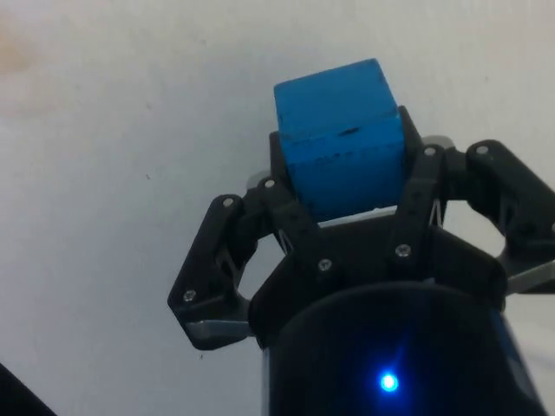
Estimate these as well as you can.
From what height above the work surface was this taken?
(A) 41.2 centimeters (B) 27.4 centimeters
A
